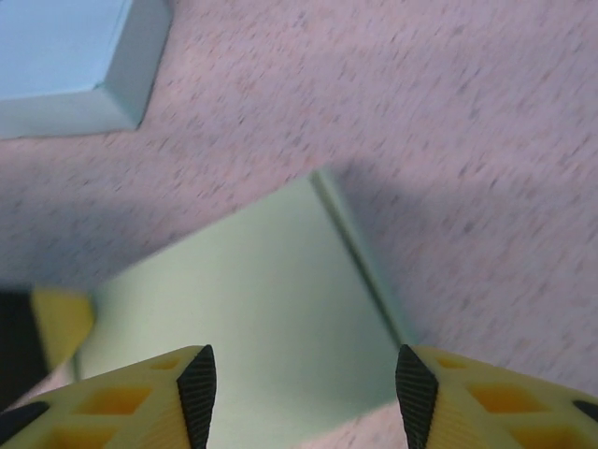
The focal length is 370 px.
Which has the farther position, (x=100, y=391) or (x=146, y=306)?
(x=146, y=306)

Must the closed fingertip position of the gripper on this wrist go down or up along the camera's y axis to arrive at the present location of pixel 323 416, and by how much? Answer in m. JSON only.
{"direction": "down", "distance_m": 0.046}

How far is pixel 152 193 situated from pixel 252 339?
13.5 centimetres

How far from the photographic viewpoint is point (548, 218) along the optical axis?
176 millimetres

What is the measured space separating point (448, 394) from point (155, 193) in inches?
8.89

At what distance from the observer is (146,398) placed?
0.067 metres

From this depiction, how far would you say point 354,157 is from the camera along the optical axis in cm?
21.5

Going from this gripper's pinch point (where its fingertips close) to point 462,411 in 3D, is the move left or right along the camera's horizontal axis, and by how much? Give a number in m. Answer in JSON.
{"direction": "right", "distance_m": 0.025}

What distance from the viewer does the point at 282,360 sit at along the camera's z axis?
0.531 feet

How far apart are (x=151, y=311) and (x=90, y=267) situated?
0.313 feet

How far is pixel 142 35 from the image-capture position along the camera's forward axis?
0.867 ft

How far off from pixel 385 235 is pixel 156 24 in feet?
0.783

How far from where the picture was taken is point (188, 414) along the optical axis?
74 millimetres

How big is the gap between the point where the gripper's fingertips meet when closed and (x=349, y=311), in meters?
0.071

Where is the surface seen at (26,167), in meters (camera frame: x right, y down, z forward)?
(-0.219, -0.048, 0.290)

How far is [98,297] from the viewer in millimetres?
183

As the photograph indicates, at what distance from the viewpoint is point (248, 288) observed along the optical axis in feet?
0.550

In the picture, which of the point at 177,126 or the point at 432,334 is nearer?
the point at 432,334

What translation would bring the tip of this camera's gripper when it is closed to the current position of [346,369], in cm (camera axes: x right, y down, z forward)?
(1.8, 2.6, 6.4)

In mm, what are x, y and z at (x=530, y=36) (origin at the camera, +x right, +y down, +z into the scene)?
(133, -111, 209)

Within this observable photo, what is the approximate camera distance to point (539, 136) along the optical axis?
0.189 m

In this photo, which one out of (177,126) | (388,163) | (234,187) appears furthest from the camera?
(177,126)

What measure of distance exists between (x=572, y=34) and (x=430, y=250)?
5.84 inches

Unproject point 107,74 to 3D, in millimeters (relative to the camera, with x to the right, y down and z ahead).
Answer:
(-125, -100, 236)

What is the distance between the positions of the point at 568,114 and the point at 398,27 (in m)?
0.115

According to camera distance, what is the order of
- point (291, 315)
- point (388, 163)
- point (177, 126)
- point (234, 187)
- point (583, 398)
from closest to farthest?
point (583, 398)
point (291, 315)
point (388, 163)
point (234, 187)
point (177, 126)

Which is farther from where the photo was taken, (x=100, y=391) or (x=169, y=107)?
(x=169, y=107)
